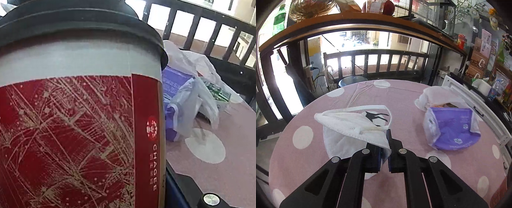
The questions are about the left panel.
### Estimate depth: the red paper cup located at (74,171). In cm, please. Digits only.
6.3

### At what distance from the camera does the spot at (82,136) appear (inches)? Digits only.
2.5

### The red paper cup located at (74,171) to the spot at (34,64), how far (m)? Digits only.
0.035

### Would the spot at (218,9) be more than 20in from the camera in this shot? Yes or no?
yes

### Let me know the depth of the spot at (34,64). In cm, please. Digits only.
6.4

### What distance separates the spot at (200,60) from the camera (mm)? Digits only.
404

